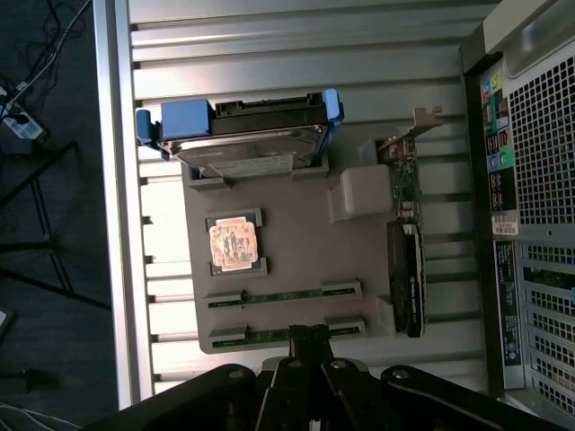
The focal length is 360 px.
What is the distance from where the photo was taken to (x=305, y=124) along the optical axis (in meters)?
0.202

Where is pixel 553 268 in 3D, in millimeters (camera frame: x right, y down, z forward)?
(218, 40, 286)

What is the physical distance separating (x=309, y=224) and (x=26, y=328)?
1281mm

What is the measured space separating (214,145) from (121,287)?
8.80 inches

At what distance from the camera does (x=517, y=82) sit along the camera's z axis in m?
0.284

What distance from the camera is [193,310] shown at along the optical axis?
35.3 cm

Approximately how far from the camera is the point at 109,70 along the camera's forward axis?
14.10 inches

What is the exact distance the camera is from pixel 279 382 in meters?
0.093

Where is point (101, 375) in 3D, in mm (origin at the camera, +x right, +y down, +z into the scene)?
(-619, 523, 1175)

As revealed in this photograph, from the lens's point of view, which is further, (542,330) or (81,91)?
(81,91)

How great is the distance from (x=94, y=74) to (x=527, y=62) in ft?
4.275

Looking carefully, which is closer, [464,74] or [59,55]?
[464,74]

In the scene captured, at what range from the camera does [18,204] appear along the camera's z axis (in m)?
1.174

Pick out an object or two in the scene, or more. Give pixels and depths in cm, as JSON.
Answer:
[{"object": "holder", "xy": [297, 243], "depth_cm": 34.5}, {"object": "inner ram stick", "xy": [282, 294], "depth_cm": 34.2}, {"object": "expansion card", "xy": [410, 250], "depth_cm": 27.3}, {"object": "computer case", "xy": [531, 180], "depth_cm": 28.2}, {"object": "hard drive", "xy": [247, 148], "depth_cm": 21.9}, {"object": "processor", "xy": [235, 245], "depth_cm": 33.3}]

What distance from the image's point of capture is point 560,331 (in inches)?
11.15

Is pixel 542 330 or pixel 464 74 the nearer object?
pixel 542 330

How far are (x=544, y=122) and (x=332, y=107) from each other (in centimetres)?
17.9

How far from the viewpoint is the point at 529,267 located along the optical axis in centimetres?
31.4
